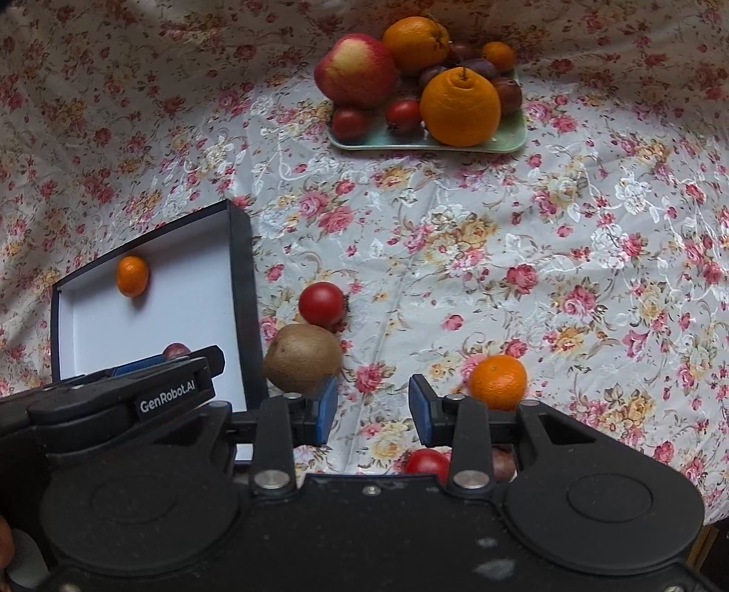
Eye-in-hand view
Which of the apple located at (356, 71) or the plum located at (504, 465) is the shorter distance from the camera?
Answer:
the plum
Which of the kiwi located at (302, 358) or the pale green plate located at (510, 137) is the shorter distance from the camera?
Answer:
the kiwi
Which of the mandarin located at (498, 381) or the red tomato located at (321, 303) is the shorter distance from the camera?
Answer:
the mandarin
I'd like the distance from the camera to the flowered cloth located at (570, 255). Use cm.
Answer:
23.6 centimeters
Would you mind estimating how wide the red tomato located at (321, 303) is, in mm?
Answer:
36 millimeters
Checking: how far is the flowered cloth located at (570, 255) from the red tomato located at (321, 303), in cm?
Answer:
19.6 centimeters
